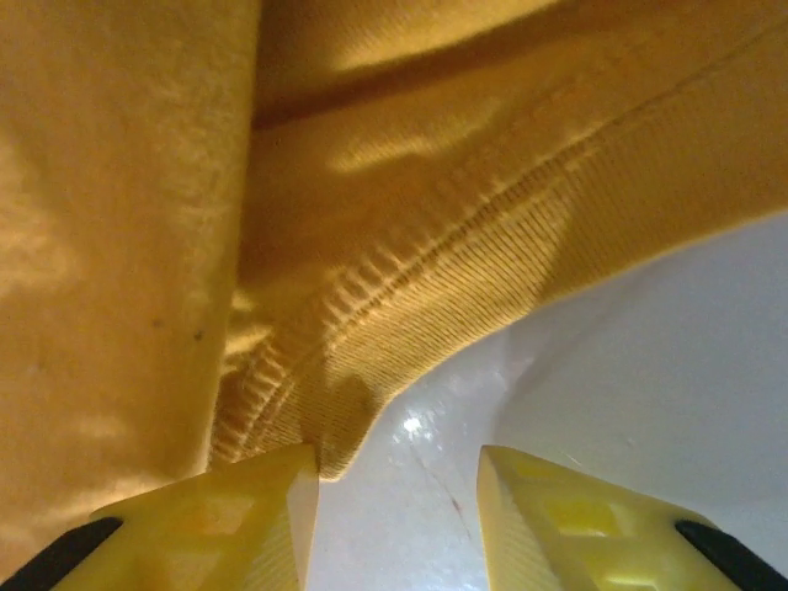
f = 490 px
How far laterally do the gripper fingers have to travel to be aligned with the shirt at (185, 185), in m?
0.032 meters to the left.
